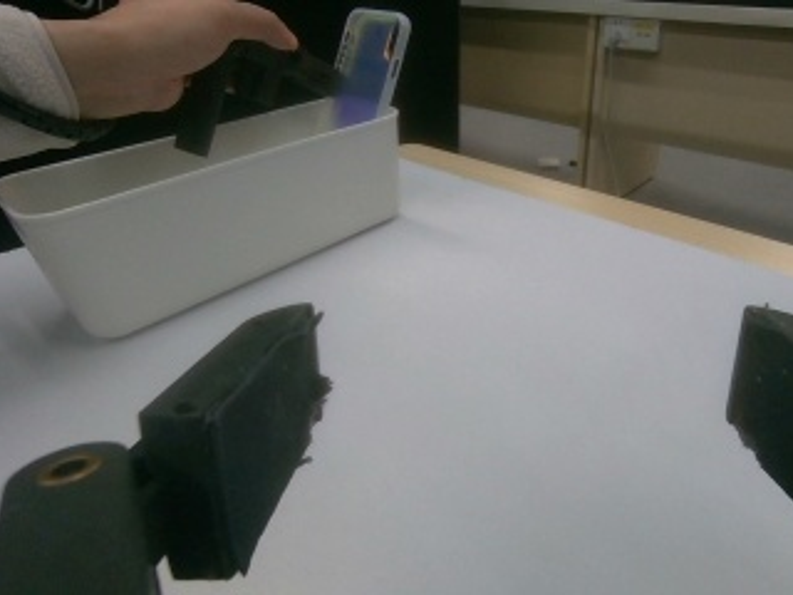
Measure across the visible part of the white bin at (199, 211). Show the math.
True size ≈ 26.6 cm
Edges: (42, 271), (389, 107)
Size in the image = √((389 - 42)² + (271 - 107)²) = 384 px
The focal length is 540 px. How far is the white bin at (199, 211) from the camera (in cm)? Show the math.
Distance from the camera = focal length × true size / size in the image = 540 × 26.6 / 384 = 37.4 cm
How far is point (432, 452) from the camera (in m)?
0.269
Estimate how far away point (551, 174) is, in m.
2.288
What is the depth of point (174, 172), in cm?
40.5
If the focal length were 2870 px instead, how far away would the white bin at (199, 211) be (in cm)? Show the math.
Distance from the camera = focal length × true size / size in the image = 2870 × 26.6 / 384 = 198.8 cm
